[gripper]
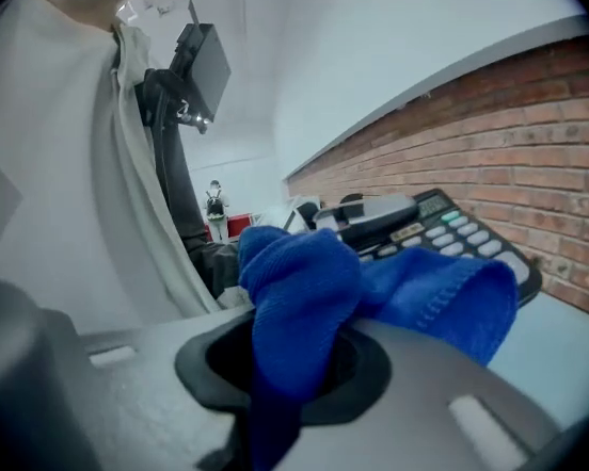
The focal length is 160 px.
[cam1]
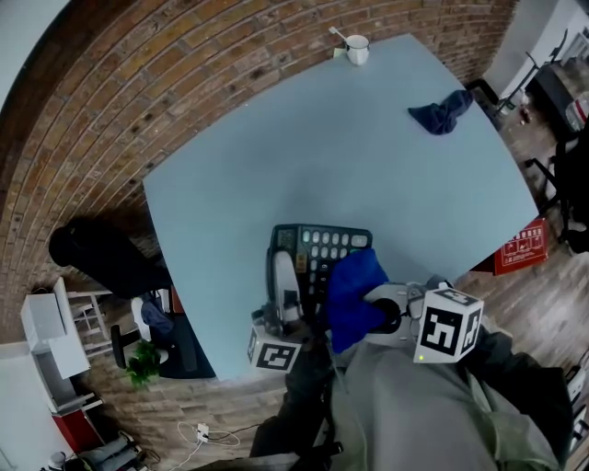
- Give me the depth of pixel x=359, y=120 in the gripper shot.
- 0.7 meters.
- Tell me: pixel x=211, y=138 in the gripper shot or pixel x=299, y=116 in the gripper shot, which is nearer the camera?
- Pixel x=299, y=116 in the gripper shot.
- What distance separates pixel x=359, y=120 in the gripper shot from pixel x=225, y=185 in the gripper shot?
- 3.5 meters.
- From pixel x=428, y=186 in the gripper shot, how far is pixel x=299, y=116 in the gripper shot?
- 1.5 meters.
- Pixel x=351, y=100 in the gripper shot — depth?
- 0.7 meters.
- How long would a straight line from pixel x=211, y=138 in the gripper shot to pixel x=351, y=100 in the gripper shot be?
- 3.7 meters.
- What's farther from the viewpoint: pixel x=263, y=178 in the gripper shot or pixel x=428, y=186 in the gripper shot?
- Pixel x=263, y=178 in the gripper shot.
